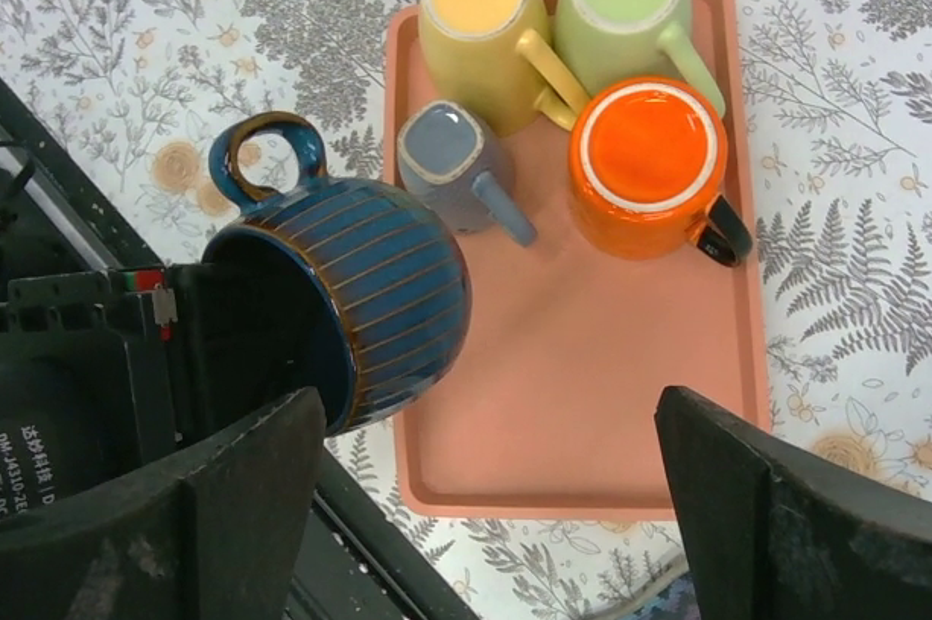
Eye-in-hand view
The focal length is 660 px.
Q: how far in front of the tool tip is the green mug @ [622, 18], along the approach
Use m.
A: 0.250 m.
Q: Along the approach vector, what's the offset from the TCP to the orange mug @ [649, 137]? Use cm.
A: 21.3 cm.
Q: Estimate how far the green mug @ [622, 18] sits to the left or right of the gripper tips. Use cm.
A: 6.7 cm right.
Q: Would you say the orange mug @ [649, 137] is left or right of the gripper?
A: Right.
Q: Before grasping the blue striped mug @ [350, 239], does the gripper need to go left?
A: Yes.
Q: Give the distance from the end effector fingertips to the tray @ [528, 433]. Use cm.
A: 28.0 cm.
